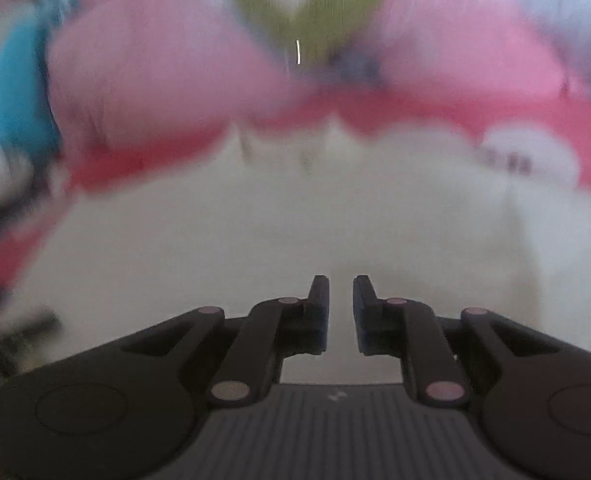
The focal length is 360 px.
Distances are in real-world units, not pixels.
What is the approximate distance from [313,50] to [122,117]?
244mm

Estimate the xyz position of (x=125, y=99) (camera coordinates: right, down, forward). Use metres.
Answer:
(-0.211, -0.163, 0.385)

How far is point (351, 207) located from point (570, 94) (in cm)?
31.5

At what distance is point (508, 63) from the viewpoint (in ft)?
0.954

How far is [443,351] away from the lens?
0.069 m

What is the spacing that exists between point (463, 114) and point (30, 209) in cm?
62.4

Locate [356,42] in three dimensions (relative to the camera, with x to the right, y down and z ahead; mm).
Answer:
(57, -194, 318)

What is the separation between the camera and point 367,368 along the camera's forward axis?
17.8cm

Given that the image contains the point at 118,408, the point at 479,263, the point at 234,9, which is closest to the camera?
the point at 118,408

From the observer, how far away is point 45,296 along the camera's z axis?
0.281 meters

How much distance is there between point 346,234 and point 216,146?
0.715 ft

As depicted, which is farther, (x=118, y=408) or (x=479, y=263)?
(x=479, y=263)

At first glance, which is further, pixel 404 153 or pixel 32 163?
pixel 32 163

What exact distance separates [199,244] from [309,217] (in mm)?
90

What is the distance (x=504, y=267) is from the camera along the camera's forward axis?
0.192m

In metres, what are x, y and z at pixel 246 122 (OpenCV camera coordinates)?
(-0.057, -0.133, 0.398)

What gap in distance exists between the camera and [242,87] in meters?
0.375

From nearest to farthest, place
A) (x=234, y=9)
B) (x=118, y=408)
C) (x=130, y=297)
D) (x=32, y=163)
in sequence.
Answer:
(x=118, y=408)
(x=130, y=297)
(x=234, y=9)
(x=32, y=163)

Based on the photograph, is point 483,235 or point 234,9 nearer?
point 483,235

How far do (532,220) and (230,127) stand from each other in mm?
322

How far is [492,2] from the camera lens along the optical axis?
0.768 ft

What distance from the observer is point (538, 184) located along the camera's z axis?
225 mm

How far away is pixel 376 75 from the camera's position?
0.378 m
